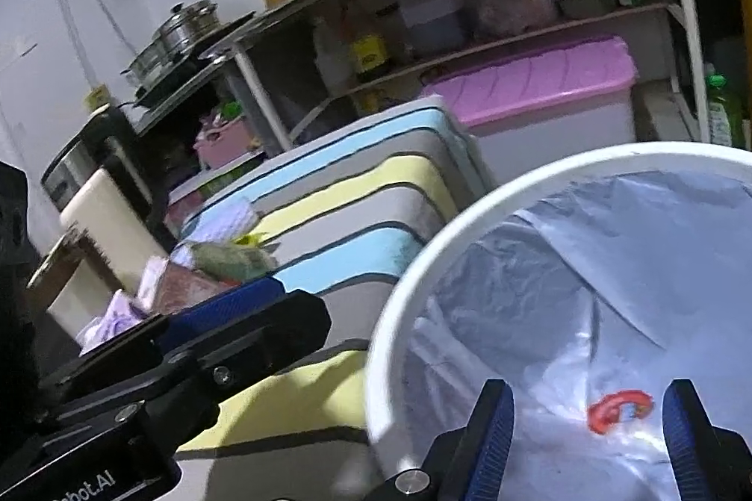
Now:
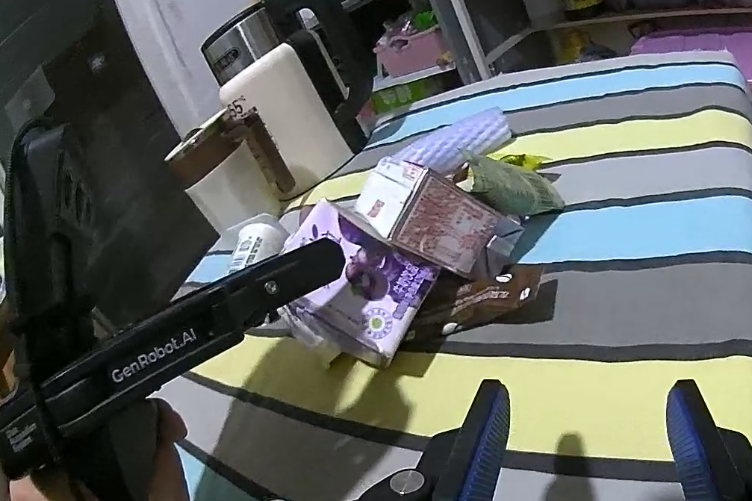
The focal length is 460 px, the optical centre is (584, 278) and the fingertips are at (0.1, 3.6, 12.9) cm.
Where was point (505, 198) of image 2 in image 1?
[220, 270]
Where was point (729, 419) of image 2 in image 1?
[337, 411]
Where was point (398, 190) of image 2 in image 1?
[155, 278]
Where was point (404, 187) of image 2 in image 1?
[157, 275]
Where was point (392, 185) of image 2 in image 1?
[153, 275]
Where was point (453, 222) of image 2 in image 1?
[190, 294]
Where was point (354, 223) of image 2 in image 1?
[136, 306]
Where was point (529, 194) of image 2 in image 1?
[240, 264]
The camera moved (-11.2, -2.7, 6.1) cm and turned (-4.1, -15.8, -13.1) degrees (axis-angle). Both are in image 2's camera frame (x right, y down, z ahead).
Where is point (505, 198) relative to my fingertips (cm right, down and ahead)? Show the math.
Same point in image 1: (220, 270)
Lens distortion: too large to triangulate
Estimated depth ≈ 20.6 cm
Right of the camera = (x - centre x) * depth / focal length = (505 - 584) * 20.6 / 460 = -3.5 cm
Down from the camera = (y - centre y) * depth / focal length = (198 - 278) * 20.6 / 460 = -3.6 cm
From the fingertips = (right, down, depth) - fingertips = (-3.5, -3.6, 20.6) - (0.1, 3.6, 12.9) = (-3.6, -7.2, 7.7) cm
Between the fingers? no
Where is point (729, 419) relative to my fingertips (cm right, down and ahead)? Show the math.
Same point in image 1: (337, 411)
Lens distortion: too large to triangulate
Estimated depth ≈ 14.0 cm
Right of the camera ≈ 4.8 cm
Down from the camera ≈ 4.6 cm
From the fingertips = (right, down, depth) - fingertips = (4.8, 4.6, 14.0) - (0.1, 3.6, 12.9) = (4.7, 1.0, 1.1) cm
Between the fingers? maybe
